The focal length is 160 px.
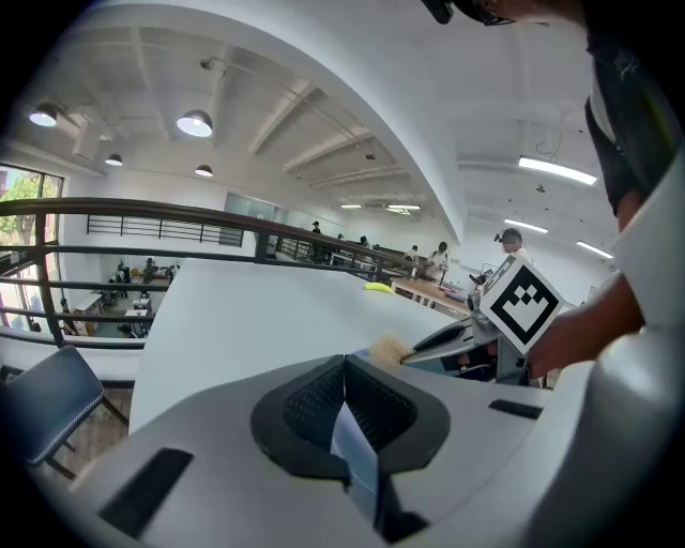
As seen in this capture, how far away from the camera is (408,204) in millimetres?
5071

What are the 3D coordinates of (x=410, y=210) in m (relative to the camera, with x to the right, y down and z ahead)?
(2.455, -2.393, 5.422)

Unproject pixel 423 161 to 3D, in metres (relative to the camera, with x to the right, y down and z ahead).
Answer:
(1.054, -1.512, 1.741)

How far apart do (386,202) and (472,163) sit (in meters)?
3.284

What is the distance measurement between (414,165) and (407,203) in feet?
12.639

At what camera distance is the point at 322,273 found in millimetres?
1032

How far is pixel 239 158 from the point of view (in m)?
4.436

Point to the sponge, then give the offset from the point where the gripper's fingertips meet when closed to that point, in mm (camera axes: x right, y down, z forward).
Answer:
[389,347], offset (55, 45, 97)

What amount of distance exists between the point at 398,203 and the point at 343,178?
2136 millimetres

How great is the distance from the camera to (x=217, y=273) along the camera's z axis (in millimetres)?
510

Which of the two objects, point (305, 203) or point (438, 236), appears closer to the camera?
point (438, 236)

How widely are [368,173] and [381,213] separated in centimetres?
183.0

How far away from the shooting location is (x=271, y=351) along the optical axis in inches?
9.48

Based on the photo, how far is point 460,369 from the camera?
0.147m

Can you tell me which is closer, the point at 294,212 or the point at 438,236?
the point at 438,236

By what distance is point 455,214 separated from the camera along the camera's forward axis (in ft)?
10.950

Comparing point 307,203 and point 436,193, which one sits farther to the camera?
point 307,203

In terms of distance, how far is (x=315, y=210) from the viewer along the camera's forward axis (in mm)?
6519
